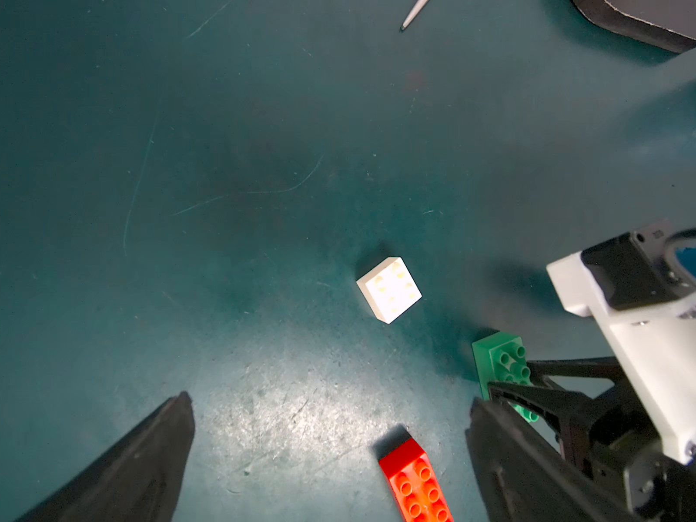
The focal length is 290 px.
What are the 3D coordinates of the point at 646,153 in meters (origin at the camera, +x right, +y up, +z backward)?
(0.297, 0.101, -0.305)

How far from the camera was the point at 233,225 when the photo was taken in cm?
19.0

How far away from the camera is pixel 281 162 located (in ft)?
0.654

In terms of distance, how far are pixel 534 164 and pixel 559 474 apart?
0.261 m

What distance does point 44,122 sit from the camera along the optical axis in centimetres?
15.9

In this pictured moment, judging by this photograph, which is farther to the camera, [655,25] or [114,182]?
[655,25]

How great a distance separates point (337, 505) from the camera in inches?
8.22

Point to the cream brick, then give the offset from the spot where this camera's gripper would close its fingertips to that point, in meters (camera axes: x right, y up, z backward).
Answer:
[389, 289], offset (0.032, 0.030, -0.104)

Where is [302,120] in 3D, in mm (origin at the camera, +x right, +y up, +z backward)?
(-33, 94, -204)

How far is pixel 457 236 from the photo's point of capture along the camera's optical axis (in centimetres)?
24.1

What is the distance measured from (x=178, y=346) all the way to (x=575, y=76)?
39.4 cm

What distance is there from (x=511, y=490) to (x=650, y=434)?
117 millimetres

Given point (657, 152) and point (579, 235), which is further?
point (657, 152)

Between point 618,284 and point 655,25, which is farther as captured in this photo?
point 655,25

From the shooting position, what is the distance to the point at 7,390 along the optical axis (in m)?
0.153

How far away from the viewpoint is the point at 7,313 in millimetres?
153

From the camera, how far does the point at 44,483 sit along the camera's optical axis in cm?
15.8

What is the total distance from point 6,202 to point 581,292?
314 mm
